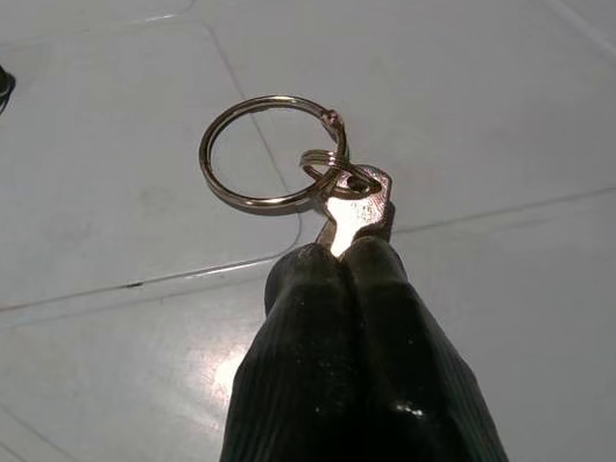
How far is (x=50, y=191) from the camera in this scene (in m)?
0.134

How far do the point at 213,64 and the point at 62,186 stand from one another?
6.7 cm

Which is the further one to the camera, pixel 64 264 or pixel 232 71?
pixel 232 71

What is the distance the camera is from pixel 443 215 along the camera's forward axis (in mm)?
127

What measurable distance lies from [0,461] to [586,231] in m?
0.147

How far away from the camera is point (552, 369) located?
10.4 centimetres

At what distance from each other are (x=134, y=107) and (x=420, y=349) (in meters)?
0.128

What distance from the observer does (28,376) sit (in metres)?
0.105

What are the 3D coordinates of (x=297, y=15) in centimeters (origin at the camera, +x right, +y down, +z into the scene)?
(-0.4, -8.3, 18.2)

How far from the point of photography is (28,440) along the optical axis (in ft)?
0.319

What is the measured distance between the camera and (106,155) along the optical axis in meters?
0.142

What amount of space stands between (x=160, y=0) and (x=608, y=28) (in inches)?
6.73

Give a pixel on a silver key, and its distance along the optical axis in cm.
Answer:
[355,210], 12.6 cm

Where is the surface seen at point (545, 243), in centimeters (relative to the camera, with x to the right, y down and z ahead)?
(6.1, 0.3, 12.3)

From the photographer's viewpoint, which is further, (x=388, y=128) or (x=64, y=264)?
(x=388, y=128)

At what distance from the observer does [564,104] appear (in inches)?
6.04

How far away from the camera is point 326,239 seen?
0.123 metres

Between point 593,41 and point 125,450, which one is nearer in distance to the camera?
point 125,450
